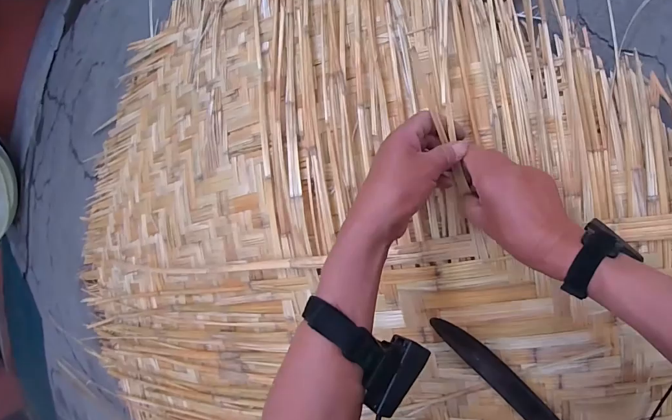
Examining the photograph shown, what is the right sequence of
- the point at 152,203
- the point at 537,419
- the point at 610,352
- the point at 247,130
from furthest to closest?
the point at 152,203 → the point at 247,130 → the point at 537,419 → the point at 610,352

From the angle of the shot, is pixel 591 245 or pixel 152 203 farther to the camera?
pixel 152 203

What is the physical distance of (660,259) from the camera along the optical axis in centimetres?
31.7

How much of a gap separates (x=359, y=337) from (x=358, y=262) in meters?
0.058

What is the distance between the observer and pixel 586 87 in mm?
344

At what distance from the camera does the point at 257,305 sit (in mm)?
587

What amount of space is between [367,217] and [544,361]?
0.928 ft

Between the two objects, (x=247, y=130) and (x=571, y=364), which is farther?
(x=247, y=130)

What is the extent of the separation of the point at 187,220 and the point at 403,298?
412mm

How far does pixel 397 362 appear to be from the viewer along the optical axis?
11.90 inches

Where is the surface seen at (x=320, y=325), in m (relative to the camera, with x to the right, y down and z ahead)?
(-0.014, 0.085, 0.292)

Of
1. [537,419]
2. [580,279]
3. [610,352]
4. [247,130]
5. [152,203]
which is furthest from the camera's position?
[152,203]

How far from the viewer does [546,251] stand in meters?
0.299

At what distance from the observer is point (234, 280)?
24.86 inches

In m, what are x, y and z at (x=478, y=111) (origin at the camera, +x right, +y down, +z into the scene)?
(0.156, -0.113, 0.418)

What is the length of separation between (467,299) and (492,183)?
0.523 ft

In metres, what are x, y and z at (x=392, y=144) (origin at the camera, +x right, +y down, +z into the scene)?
(0.048, -0.057, 0.345)

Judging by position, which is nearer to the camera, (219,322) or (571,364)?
(571,364)

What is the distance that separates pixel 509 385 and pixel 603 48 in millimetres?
419

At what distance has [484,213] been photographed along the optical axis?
0.348 metres

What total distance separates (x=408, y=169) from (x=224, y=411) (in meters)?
0.597

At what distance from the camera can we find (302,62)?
527 millimetres

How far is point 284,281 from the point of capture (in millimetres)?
547
